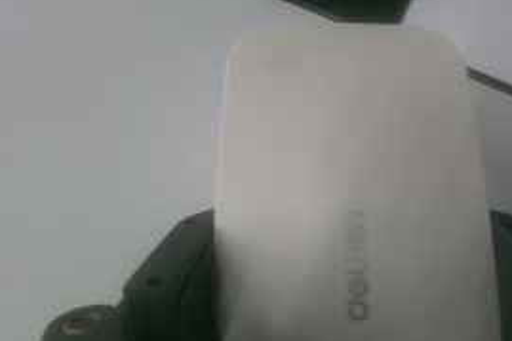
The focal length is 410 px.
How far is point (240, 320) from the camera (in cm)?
8.4
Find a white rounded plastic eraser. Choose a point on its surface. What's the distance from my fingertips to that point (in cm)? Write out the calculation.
Where the fingertips would meet: at (347, 237), depth ~ 11.2 cm
White rounded plastic eraser: at (358, 303), depth ~ 8.4 cm
Forward = object depth - fingertip depth = 8.4 - 11.2 = -2.8 cm
Right of the fingertips ~ 0.0 cm
Down from the fingertips ~ 1.2 cm
Distance = sqrt(forward**2 + right**2 + down**2) = sqrt((-2.8)**2 + 0.0**2 + 1.2**2) = 3.0 cm
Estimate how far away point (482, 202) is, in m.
0.09
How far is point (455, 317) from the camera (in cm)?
8.4
